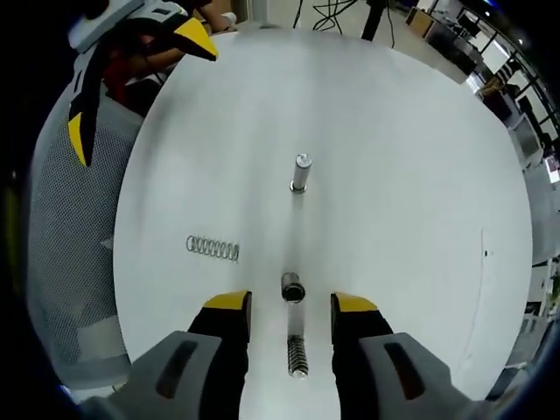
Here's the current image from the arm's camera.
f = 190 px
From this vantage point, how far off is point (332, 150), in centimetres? about 19.4 centimetres
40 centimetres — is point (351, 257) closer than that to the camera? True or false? true
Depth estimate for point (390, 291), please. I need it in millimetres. about 166 millimetres
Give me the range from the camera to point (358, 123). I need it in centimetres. about 20.4 centimetres
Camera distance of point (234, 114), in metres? about 0.202 metres
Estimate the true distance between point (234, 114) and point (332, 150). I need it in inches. about 5.1 inches
